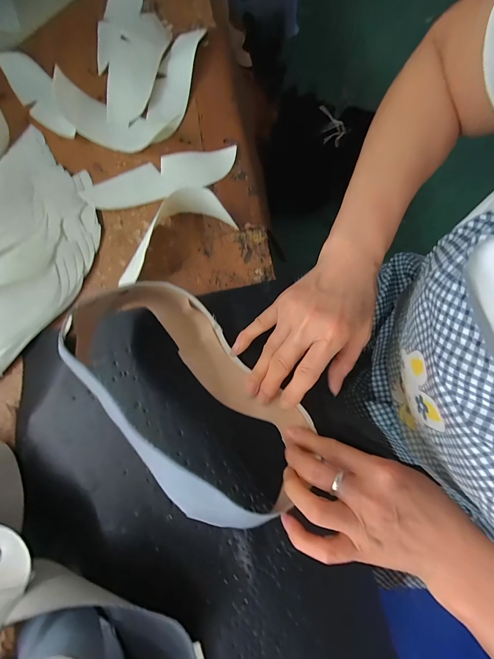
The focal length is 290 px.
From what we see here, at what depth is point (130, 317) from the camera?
0.313m

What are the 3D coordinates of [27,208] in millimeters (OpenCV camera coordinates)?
(-264, -145, 347)

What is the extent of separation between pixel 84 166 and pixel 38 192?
0.067m

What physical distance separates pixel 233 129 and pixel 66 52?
0.925 feet

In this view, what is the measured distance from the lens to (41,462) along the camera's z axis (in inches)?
11.31

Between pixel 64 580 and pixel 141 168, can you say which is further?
pixel 141 168

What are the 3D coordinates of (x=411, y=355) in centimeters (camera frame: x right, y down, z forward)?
(13.9, 2.2, 24.4)

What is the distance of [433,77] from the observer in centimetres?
26.7

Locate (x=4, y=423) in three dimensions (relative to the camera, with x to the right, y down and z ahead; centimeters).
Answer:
(-26.3, 10.3, 31.5)

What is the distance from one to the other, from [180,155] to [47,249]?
0.202 m

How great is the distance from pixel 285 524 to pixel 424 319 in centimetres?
18.9

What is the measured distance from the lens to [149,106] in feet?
1.310

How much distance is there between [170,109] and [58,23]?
251 mm

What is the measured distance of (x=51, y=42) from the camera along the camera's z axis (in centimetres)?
42.2

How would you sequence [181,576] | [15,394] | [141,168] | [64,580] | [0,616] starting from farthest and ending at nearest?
[141,168] > [15,394] > [181,576] > [64,580] > [0,616]

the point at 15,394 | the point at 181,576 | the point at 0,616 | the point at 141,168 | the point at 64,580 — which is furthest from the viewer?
the point at 141,168

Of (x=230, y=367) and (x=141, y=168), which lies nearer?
(x=230, y=367)

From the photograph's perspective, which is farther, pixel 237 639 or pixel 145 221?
pixel 145 221

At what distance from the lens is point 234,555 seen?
26.5cm

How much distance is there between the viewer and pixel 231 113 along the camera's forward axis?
15.86 inches

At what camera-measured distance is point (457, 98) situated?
0.262m

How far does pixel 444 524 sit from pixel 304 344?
16.4 cm

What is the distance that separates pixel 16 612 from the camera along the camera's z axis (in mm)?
208
